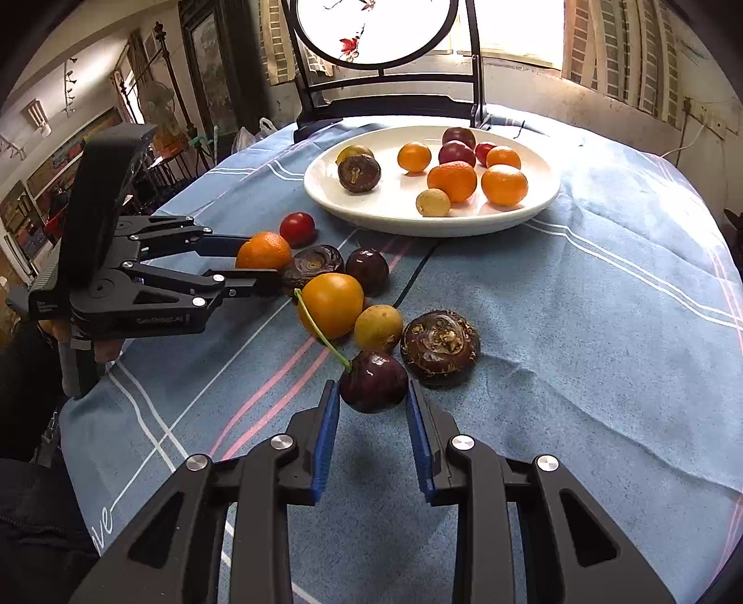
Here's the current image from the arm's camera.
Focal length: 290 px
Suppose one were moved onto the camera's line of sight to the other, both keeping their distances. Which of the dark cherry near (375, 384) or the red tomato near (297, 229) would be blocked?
The red tomato
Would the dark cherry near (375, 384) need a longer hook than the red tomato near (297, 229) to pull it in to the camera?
No
